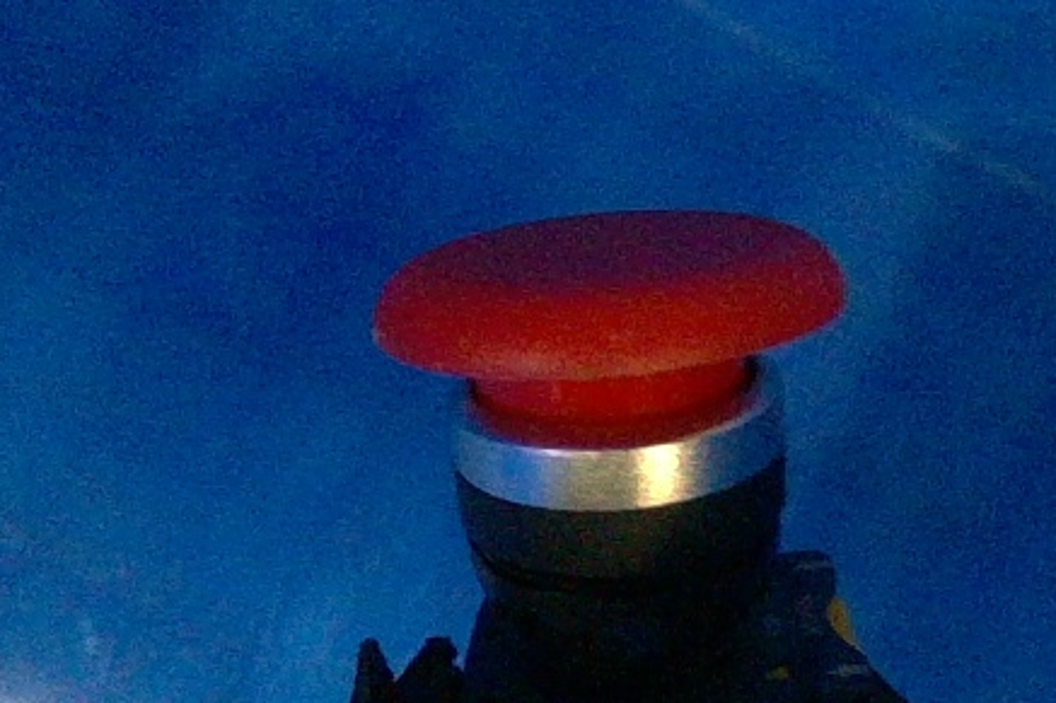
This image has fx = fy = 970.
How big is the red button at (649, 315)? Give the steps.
Real span ≈ 3.7 cm
Opposite edges: (375, 327), (839, 308)
Apparent span = √((839 − 375)² + (327 − 308)²) = 464 px
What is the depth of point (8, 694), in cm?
15.7
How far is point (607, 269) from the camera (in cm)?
7.5
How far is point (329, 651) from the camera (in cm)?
16.7
